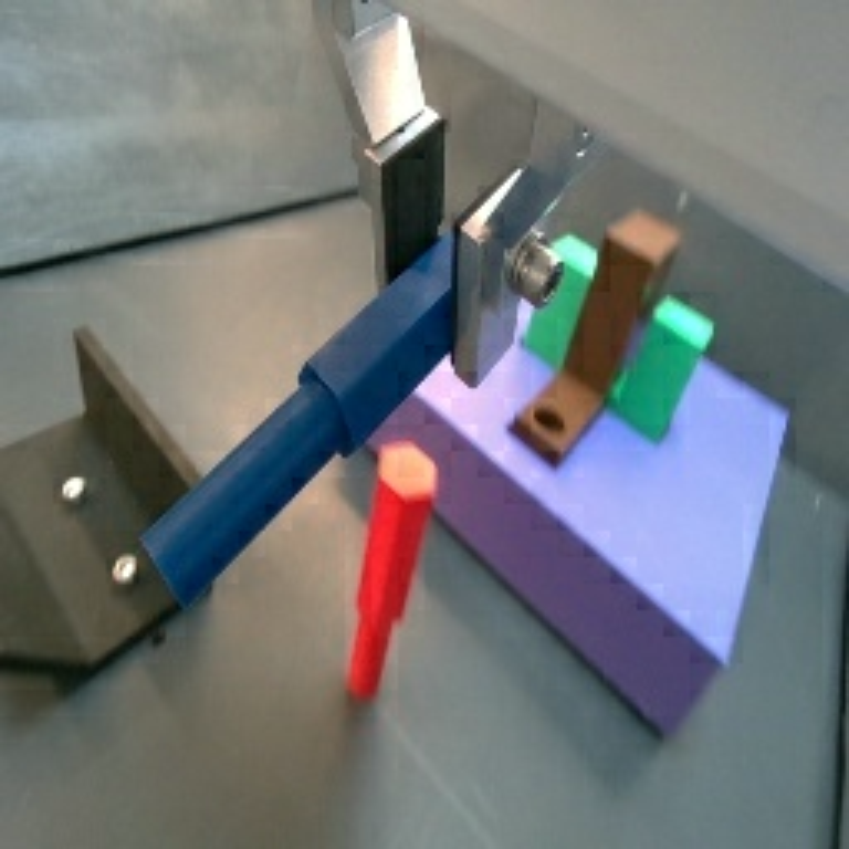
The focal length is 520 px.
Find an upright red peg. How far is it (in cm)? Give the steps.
Location: (386, 572)
Edges: (372, 697), (412, 442)
Apparent size = sqrt((412 - 372)^2 + (697 - 442)^2) = 258 px
Real size ≈ 10.3 cm
Depth = focal length * real size / apparent size = 520 * 10.3 / 258 = 20.8 cm
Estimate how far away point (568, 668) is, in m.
0.270
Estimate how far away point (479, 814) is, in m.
0.216
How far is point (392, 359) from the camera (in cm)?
14.0
